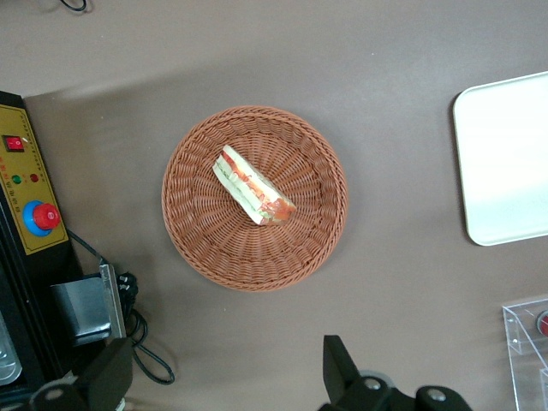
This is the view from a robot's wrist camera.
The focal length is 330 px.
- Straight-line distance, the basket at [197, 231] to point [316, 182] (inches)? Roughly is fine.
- about 9in
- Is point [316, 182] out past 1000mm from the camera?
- no
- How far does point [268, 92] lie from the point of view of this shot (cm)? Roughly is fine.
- about 55cm
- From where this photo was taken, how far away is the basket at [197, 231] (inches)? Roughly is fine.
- about 23in
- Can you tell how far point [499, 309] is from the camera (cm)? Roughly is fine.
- about 59cm
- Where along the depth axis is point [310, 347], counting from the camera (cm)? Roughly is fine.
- about 62cm
